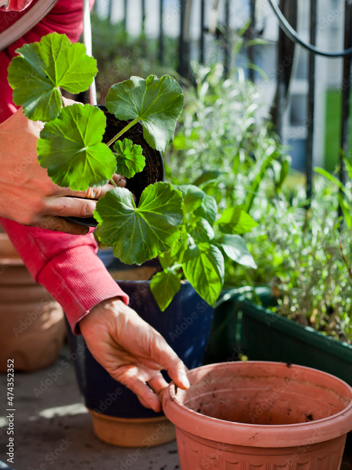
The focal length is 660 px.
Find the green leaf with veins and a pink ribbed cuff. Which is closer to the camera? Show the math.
Green leaf with veins: pixel (49, 74), depth ~ 65.1 cm
Pink ribbed cuff: pixel (79, 282), depth ~ 93.2 cm
Depths: 65.1 < 93.2
Answer: green leaf with veins
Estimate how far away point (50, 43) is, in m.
0.646
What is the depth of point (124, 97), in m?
0.692
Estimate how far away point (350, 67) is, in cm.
121.1
